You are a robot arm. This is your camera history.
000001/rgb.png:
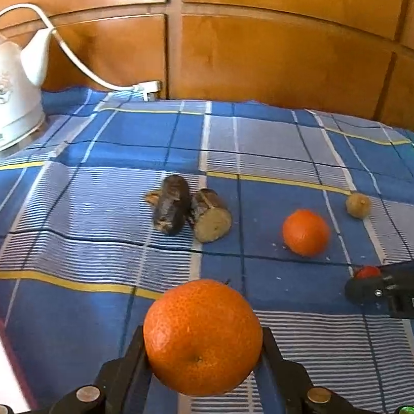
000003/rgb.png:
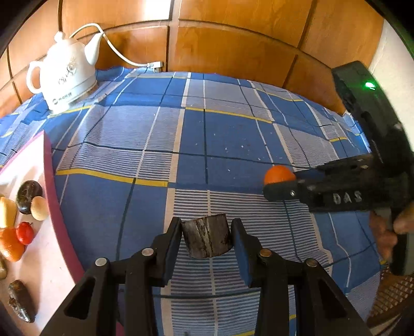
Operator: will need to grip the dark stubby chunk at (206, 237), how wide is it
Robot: 3.2 centimeters.
